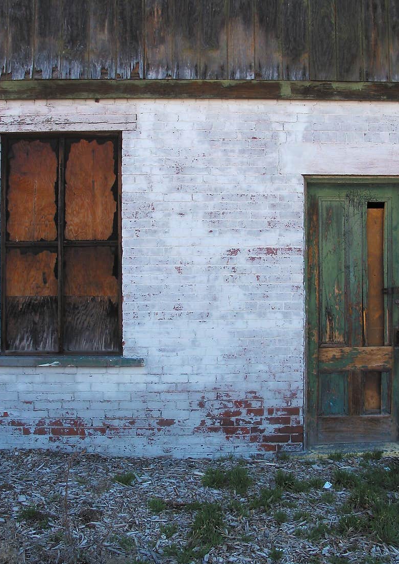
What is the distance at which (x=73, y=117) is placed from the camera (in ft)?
15.1

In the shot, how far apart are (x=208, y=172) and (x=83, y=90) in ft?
4.32

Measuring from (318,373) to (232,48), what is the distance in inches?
118

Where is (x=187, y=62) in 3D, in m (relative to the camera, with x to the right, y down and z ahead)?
(-0.11, -1.93, 4.57)

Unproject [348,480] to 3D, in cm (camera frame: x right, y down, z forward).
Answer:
(115, 154, 399)

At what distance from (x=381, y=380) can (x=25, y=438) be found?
3.24 meters

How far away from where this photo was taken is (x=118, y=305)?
4.69 metres

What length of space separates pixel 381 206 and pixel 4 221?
11.3ft

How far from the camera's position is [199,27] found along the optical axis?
459 centimetres

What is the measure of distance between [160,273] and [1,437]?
2013 millimetres

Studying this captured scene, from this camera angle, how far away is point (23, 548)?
3.07 meters

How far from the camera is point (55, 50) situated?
15.1 ft

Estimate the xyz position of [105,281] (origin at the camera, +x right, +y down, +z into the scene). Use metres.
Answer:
(-0.85, 0.00, 4.71)

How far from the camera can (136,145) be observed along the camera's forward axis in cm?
458

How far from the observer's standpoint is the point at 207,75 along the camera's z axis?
4562 mm

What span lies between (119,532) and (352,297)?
9.12 feet

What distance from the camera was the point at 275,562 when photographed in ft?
9.87

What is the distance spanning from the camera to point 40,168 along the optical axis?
473 cm
